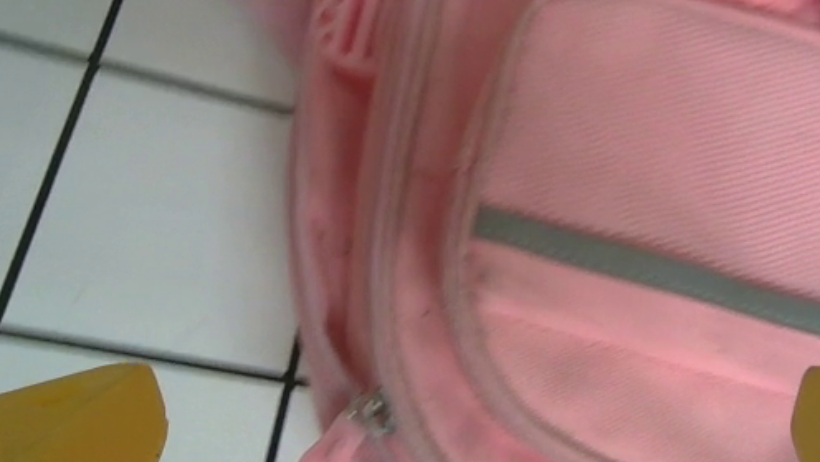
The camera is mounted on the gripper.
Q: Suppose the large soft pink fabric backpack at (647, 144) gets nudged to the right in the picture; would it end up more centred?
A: no
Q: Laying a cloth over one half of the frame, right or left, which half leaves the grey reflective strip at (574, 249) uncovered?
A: left
